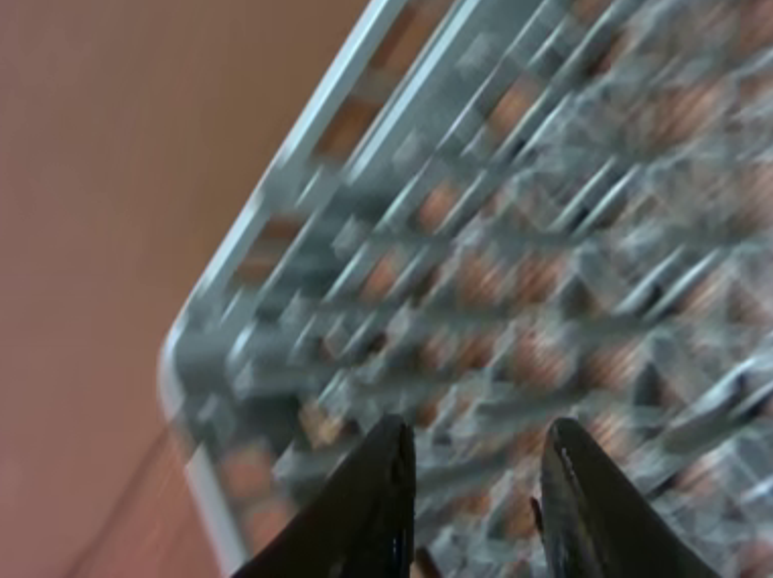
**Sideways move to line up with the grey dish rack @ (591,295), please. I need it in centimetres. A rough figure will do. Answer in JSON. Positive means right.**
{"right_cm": 5}

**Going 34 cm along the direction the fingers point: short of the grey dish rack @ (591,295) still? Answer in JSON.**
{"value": false}

